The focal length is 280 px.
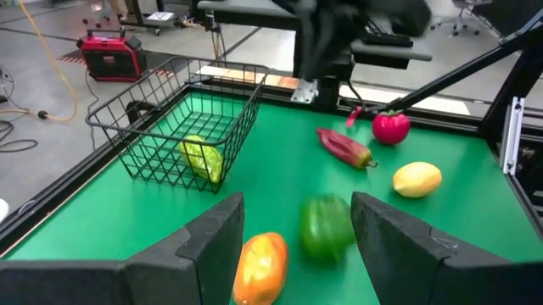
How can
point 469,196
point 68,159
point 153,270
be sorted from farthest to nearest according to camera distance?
1. point 68,159
2. point 469,196
3. point 153,270

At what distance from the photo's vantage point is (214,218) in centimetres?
8.0

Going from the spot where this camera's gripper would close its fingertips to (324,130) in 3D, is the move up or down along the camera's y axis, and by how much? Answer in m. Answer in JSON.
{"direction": "up", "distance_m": 0.070}

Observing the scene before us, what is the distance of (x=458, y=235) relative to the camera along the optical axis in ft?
1.32

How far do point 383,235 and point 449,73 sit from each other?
2.015 ft

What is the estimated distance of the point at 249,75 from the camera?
812 millimetres

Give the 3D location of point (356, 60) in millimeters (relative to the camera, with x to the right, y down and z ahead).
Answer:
(275, -315, 911)

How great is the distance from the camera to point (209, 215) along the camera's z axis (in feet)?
0.27

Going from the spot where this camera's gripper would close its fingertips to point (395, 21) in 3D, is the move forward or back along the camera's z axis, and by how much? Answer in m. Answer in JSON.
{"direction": "forward", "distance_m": 0.144}

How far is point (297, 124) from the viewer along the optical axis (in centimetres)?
62.8

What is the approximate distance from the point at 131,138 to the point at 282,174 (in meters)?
0.32

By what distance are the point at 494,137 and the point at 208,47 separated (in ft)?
12.68

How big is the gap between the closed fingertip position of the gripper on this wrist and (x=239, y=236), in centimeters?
2.8

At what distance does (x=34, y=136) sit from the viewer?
207.8 centimetres

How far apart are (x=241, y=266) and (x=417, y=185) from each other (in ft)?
1.00

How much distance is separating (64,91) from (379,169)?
3.20 m

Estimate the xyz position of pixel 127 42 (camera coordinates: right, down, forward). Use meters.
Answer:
(-1.436, -1.105, 2.675)

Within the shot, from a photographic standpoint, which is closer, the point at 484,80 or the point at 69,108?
the point at 69,108

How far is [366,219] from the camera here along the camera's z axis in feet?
0.30

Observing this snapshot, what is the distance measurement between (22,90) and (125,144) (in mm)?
3100

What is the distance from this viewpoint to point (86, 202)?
0.44m

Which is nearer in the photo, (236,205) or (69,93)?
(236,205)

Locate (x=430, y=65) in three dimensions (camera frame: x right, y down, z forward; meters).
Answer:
(1.731, -0.991, 3.012)

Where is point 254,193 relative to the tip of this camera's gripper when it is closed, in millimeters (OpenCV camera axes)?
(-42, 45, 350)

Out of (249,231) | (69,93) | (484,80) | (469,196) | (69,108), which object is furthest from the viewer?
(484,80)

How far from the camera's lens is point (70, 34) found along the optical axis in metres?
3.95

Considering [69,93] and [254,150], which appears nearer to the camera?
[254,150]
